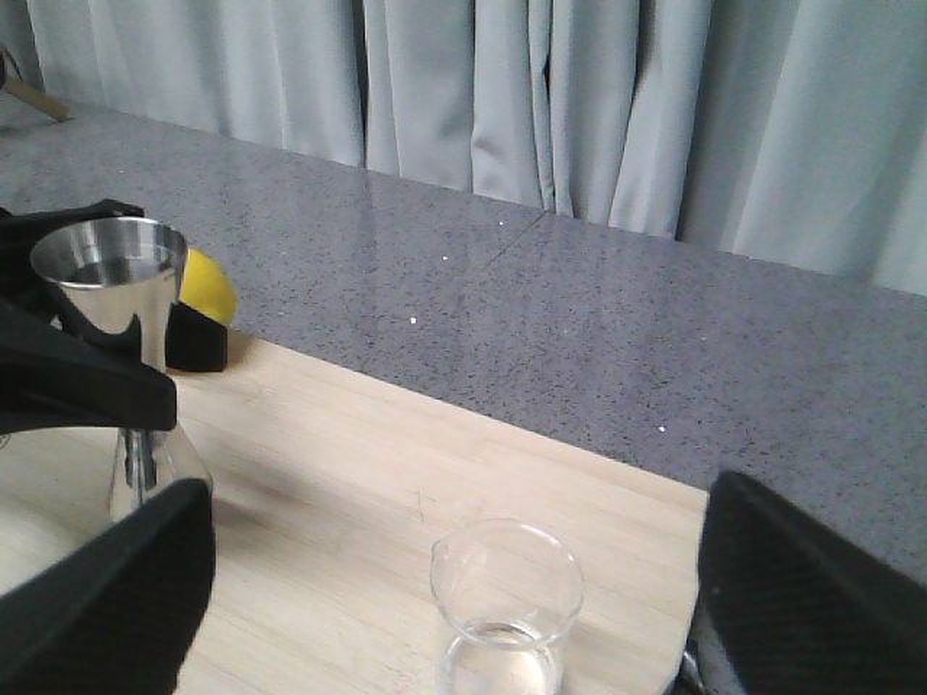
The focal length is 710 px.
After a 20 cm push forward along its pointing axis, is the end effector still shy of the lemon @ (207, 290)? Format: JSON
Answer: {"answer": true}
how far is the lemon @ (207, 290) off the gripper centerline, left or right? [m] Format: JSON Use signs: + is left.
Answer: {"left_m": 0.141}
